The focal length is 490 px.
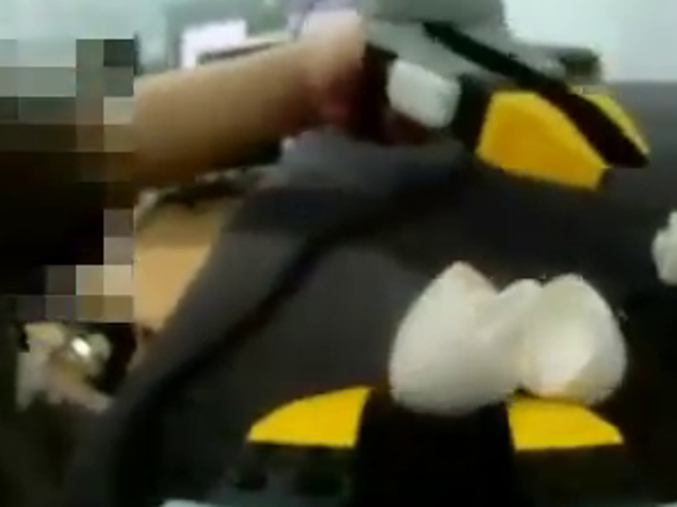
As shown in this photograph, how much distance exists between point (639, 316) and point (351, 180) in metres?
0.222

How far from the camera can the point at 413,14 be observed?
22.0 cm

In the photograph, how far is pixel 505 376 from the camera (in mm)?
98

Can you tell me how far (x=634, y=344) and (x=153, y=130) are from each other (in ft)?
0.932

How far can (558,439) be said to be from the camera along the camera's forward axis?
0.083 metres

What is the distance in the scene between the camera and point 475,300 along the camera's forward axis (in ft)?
0.379

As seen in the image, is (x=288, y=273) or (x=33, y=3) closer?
(x=288, y=273)

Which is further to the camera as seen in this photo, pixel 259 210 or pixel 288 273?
pixel 259 210

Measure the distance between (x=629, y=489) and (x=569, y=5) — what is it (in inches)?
61.99

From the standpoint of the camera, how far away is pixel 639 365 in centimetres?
12.1

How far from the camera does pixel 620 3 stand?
0.944m

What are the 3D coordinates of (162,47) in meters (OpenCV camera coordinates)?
(-1.054, -1.111, 2.490)

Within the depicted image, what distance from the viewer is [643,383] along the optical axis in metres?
0.114

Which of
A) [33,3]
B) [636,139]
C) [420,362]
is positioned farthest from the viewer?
[33,3]

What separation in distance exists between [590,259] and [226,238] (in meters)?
0.187

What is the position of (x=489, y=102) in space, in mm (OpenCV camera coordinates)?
(56, -56, 169)

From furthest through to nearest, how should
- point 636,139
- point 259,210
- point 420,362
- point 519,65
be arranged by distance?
point 259,210 → point 519,65 → point 636,139 → point 420,362

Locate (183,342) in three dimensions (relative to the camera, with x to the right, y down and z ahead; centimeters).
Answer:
(-5.9, 3.4, 17.7)

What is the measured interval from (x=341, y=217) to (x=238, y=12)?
2548 millimetres

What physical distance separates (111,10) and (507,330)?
119.81 inches

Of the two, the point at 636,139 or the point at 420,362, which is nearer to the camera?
the point at 420,362

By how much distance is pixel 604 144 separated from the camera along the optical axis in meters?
0.179

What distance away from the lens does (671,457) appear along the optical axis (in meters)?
0.089
